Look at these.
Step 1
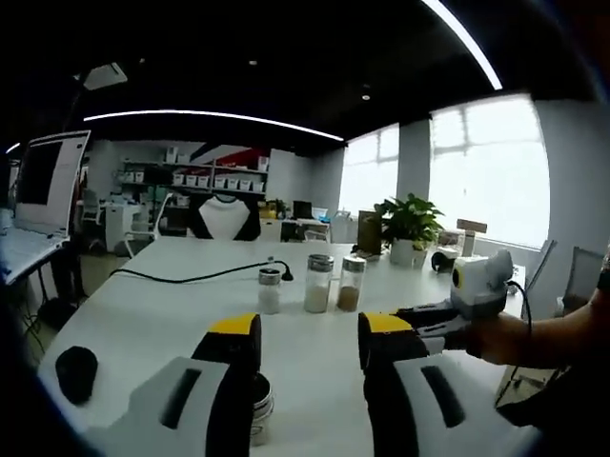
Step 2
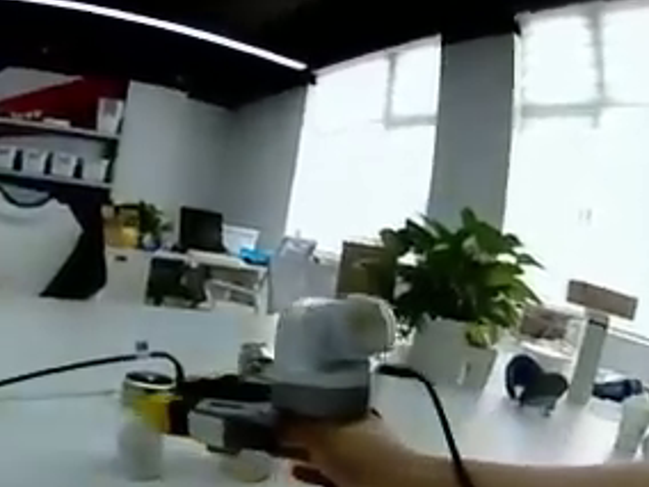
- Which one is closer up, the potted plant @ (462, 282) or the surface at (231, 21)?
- The potted plant @ (462, 282).
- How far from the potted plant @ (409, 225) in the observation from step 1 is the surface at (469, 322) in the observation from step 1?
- 826 mm.
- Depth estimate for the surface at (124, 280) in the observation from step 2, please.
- 2703 mm.
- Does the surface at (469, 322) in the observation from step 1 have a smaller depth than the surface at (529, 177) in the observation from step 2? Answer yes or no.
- Yes.
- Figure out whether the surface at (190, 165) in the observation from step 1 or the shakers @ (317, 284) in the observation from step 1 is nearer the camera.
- The shakers @ (317, 284) in the observation from step 1.
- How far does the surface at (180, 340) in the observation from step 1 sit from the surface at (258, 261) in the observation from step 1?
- 528 mm.
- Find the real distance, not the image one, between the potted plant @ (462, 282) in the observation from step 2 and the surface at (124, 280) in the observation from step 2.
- 2271 mm.
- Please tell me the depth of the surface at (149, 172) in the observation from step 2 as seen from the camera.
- 5048 mm.
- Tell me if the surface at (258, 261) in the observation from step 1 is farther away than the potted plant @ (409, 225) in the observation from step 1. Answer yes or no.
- No.
